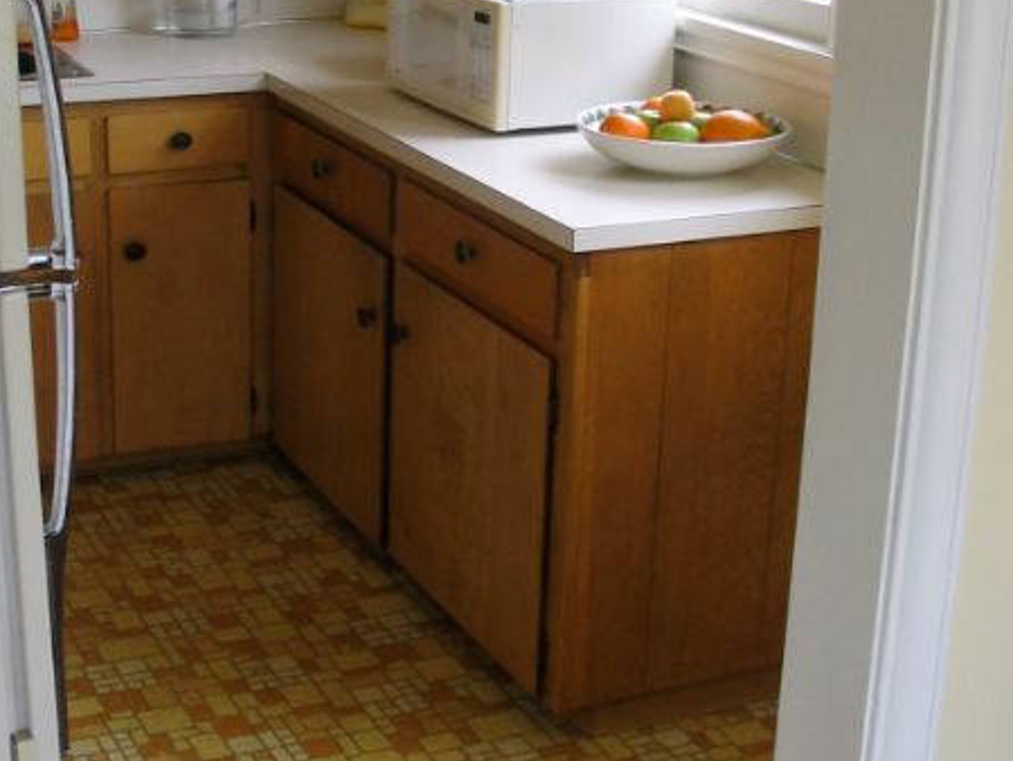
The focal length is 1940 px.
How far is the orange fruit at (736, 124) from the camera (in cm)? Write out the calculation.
Opposite edges: (700, 131), (772, 126)
Real size: about 11.9 cm
Size in the image = sqrt((772 - 700)^2 + (131 - 126)^2) = 72 px
Depth = focal length * real size / size in the image = 1940 * 11.9 / 72 = 320.6 cm
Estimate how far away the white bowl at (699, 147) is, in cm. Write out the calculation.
Opposite edges: (578, 126), (784, 144)
Real size: about 33.2 cm
Size in the image = sqrt((784 - 578)^2 + (144 - 126)^2) = 207 px
Depth = focal length * real size / size in the image = 1940 * 33.2 / 207 = 311.1 cm
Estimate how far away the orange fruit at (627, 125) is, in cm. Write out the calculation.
Opposite edges: (599, 123), (649, 130)
Real size: about 8.3 cm
Size in the image = sqrt((649 - 599)^2 + (130 - 123)^2) = 50 px
Depth = focal length * real size / size in the image = 1940 * 8.3 / 50 = 322.0 cm
